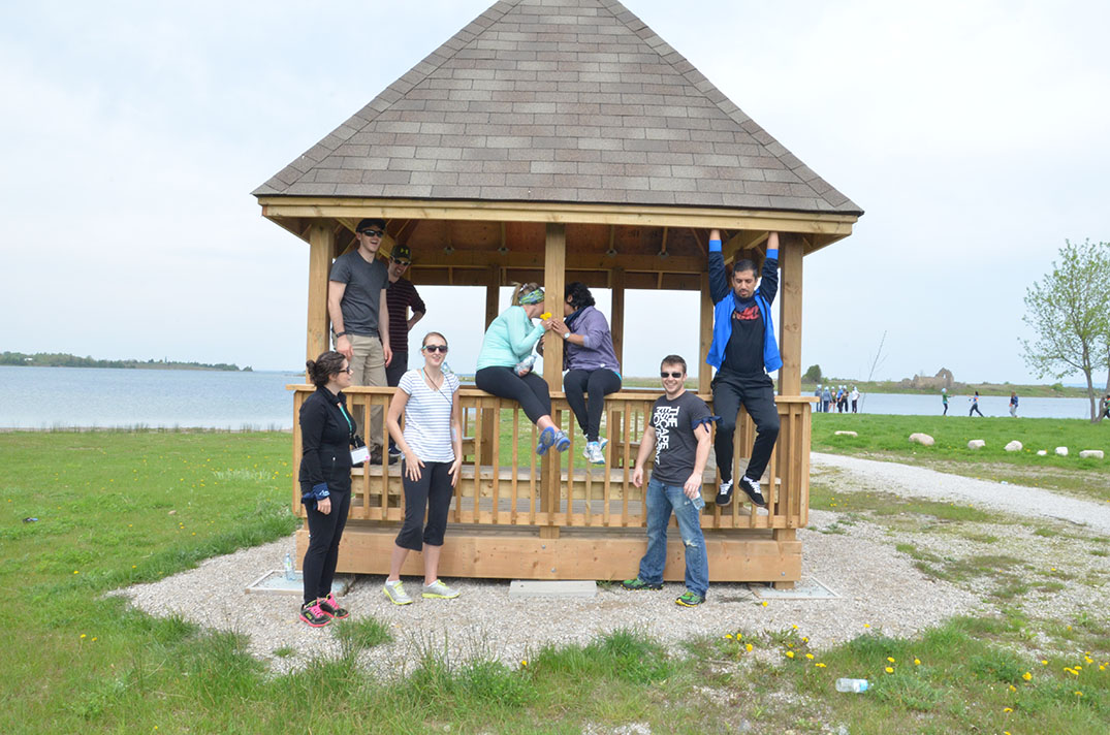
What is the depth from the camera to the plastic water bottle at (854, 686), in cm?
389.1
